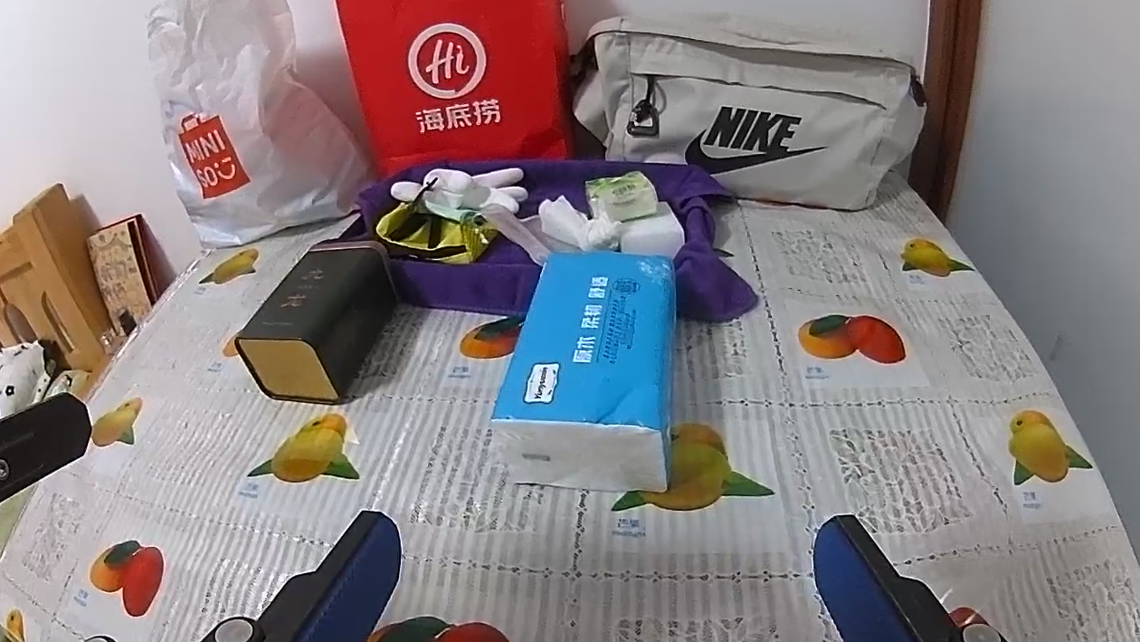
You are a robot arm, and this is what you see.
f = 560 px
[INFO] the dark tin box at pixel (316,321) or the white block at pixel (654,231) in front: dark tin box
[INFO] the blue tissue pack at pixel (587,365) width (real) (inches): 3.5
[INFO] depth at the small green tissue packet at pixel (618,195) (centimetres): 43.2
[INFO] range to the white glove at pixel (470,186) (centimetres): 49.6
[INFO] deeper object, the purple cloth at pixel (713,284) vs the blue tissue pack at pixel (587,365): purple cloth
